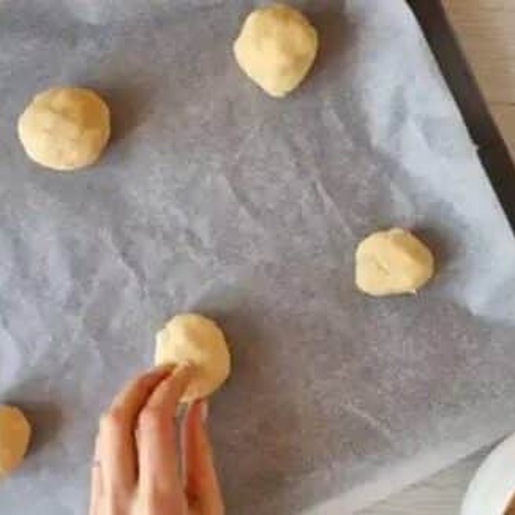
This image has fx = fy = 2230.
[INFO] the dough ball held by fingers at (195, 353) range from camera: 107.3 cm
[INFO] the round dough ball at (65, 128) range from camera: 107.9 cm
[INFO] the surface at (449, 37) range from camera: 111.2 cm
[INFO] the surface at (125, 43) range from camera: 110.8 cm
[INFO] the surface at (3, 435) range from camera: 107.0 cm
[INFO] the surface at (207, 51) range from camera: 111.1 cm
